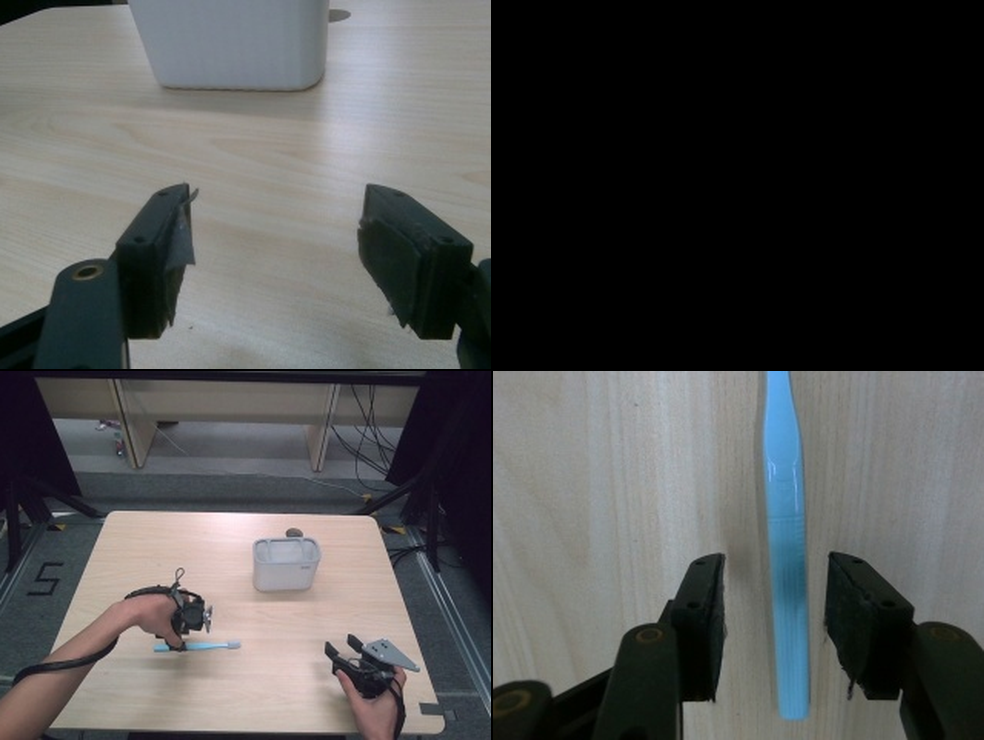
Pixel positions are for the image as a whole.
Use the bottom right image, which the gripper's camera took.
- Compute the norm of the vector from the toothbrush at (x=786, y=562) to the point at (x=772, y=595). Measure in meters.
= 0.015
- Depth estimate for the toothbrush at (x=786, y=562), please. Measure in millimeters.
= 118
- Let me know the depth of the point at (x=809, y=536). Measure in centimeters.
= 12.2
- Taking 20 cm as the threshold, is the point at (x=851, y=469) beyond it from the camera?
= no
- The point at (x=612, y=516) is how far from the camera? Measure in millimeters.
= 123
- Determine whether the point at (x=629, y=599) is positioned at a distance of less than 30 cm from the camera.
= yes
